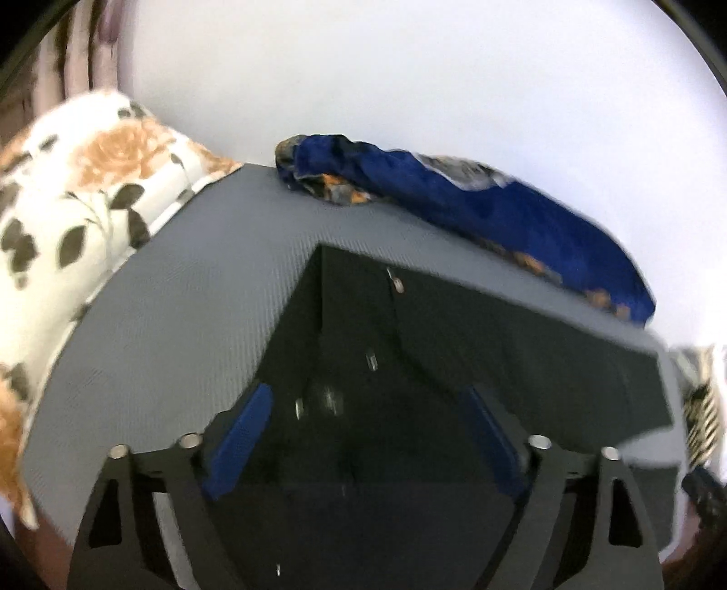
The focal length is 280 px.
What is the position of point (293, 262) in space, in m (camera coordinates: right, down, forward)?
(-0.073, -0.043, 0.275)

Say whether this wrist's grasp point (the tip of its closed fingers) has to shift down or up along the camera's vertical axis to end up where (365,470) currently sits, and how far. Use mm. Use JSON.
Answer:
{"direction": "down", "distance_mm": 76}

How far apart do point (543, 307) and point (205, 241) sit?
0.43m

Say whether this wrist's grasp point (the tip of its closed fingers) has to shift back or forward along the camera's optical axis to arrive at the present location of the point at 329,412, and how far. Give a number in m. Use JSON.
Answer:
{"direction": "forward", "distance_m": 0.050}

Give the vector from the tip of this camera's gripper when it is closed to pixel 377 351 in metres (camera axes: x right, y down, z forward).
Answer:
(0.010, 0.002, 0.090)

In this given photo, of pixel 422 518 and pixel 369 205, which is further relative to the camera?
pixel 369 205

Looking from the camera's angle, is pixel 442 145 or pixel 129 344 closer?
pixel 129 344

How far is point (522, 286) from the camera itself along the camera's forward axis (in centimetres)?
34.3

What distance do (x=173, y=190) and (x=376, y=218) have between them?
0.28 meters

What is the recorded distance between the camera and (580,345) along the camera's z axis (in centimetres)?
30.3

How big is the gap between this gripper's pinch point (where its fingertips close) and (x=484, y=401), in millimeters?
59

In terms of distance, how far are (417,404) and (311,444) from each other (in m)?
0.08

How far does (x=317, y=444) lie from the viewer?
0.545 ft

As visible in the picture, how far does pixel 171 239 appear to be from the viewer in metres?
0.26

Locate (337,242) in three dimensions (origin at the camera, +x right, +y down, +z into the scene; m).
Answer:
(-0.031, -0.070, 0.307)

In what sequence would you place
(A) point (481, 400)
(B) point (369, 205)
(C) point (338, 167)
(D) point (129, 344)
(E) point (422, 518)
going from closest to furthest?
(A) point (481, 400), (E) point (422, 518), (D) point (129, 344), (C) point (338, 167), (B) point (369, 205)

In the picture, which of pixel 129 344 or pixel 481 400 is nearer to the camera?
pixel 481 400

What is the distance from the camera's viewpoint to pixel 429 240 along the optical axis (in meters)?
0.35

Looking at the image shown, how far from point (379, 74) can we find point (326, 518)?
500mm

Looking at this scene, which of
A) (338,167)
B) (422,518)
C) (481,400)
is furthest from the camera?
(338,167)

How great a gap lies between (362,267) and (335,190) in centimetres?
13.7

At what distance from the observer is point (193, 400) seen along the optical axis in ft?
0.57

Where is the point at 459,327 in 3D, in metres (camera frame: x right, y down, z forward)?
(0.091, 0.023, 0.261)

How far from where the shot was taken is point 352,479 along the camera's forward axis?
0.516 ft

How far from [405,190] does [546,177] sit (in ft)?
0.83

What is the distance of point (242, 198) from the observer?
32.3cm

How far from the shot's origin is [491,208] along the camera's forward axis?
309mm
